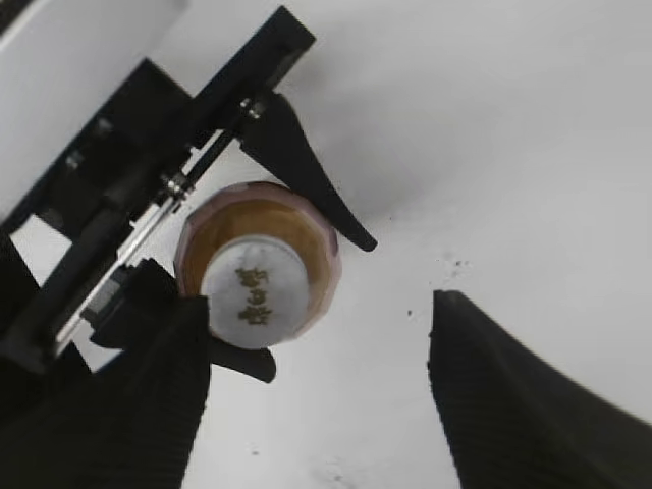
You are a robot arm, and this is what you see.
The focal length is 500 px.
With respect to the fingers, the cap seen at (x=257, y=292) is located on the left.
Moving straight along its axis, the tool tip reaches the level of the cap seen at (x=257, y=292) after 0.6 cm.
